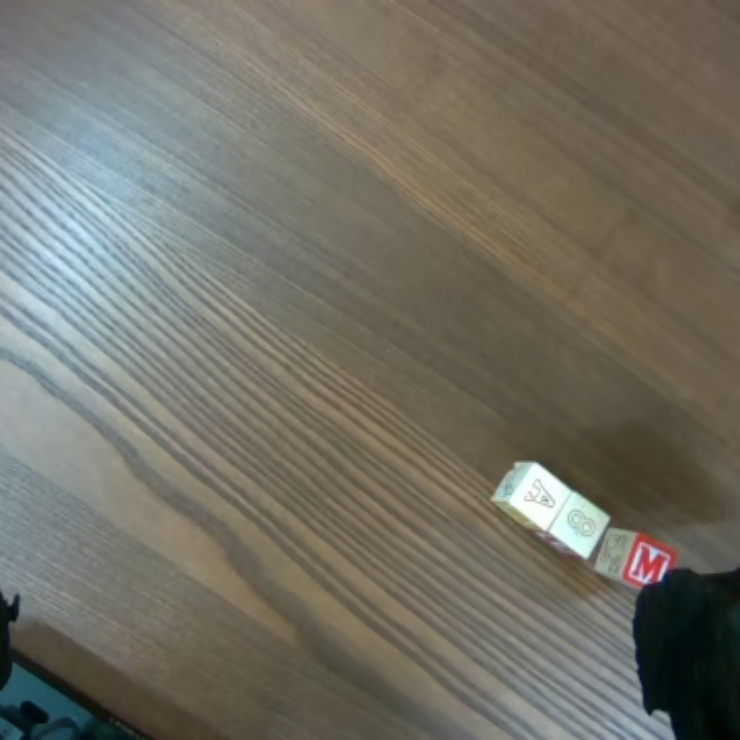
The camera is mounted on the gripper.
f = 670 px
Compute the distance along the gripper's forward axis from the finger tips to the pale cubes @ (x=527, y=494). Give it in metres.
0.250 metres
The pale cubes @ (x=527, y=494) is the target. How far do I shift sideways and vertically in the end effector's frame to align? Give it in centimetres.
right 11.5 centimetres; down 16.6 centimetres
